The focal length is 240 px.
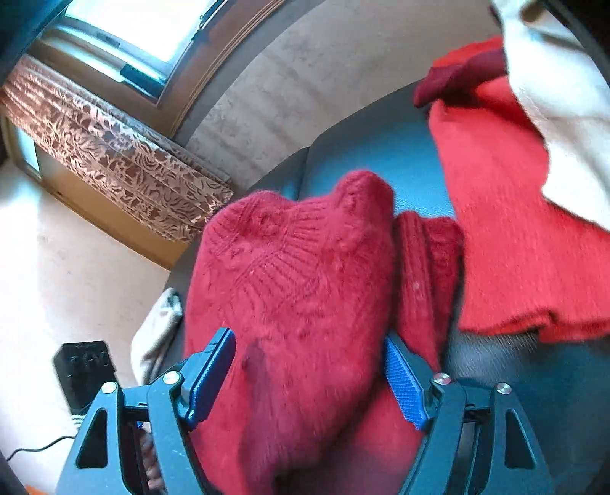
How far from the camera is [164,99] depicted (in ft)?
1.749

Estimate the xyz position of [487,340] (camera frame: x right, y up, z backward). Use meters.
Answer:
(0.098, -0.041, -0.095)

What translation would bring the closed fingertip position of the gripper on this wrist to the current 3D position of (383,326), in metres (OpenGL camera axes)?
(0.035, 0.008, 0.026)

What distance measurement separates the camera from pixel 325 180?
1.027ft

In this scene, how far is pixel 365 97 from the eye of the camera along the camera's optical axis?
542 mm

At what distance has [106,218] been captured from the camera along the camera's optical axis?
110.3 cm

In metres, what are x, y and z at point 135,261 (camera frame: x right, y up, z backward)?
(-1.287, 0.025, -1.446)

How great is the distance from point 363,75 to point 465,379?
71.0cm

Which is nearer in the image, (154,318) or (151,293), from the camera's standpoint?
(154,318)

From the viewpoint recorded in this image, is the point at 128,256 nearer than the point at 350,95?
No

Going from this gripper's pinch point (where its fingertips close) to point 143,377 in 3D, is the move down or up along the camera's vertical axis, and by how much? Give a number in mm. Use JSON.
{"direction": "down", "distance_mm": 254}

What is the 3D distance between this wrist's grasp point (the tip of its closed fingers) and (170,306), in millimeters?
539

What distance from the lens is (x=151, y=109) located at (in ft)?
1.807

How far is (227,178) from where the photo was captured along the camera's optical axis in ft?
2.405

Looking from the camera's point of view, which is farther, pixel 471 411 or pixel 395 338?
pixel 395 338

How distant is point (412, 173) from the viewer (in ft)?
0.642

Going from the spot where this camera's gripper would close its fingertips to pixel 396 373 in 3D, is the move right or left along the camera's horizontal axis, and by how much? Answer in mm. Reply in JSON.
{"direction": "right", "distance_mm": 38}

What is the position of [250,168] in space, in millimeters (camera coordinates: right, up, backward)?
(-202, 349, -793)

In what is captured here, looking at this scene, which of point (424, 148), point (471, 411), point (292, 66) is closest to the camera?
point (471, 411)

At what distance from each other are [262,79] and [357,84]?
27.4 centimetres

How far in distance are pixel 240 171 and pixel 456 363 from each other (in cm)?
86.4

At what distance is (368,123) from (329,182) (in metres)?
0.128

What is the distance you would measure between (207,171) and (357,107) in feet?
1.665

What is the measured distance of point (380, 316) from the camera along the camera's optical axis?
0.337ft

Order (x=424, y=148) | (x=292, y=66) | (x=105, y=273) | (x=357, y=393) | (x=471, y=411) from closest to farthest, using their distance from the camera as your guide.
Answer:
(x=471, y=411), (x=357, y=393), (x=424, y=148), (x=292, y=66), (x=105, y=273)

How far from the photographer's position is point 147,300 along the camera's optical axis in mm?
1470

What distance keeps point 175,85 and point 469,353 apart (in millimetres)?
892
